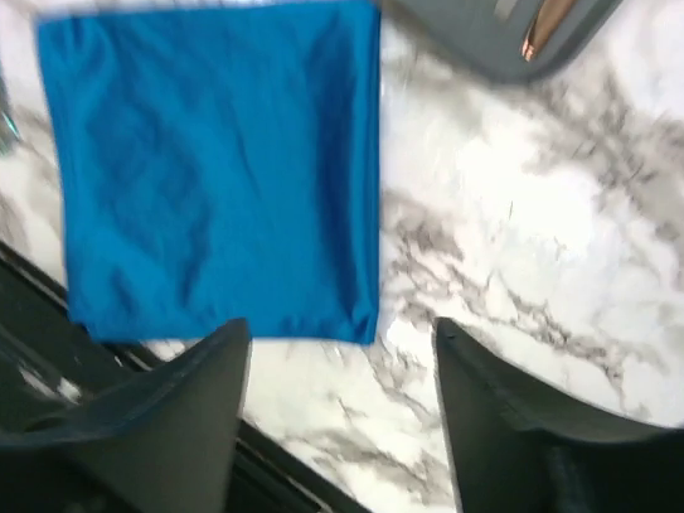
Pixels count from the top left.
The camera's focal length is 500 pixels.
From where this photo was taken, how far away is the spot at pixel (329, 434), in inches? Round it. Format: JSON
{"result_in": 15}
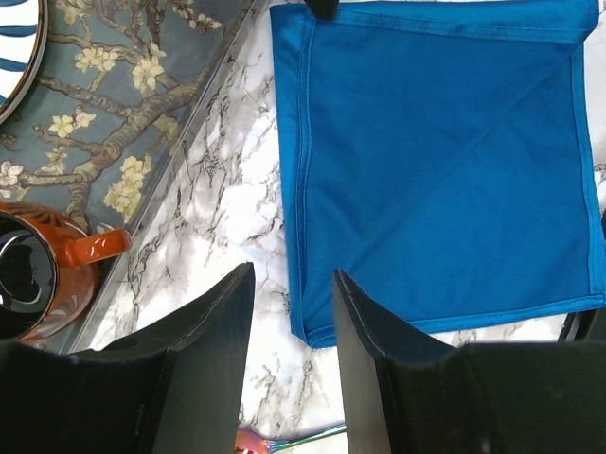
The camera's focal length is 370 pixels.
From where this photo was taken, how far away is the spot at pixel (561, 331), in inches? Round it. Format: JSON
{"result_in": 11}
